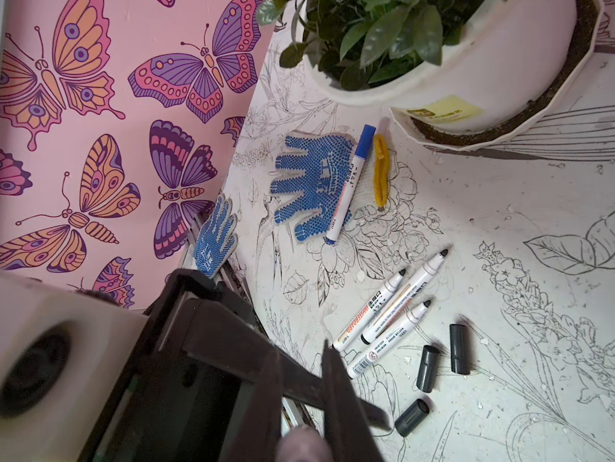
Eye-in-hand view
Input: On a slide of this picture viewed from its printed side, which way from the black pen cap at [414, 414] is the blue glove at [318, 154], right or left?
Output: Left.
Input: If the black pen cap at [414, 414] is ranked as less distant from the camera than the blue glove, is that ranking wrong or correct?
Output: Correct.
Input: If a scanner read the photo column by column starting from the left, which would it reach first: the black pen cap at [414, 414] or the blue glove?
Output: The blue glove.
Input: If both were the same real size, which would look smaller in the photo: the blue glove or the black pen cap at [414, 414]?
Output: The blue glove.
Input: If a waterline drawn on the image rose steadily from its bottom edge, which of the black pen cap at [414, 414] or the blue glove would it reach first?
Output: The black pen cap.
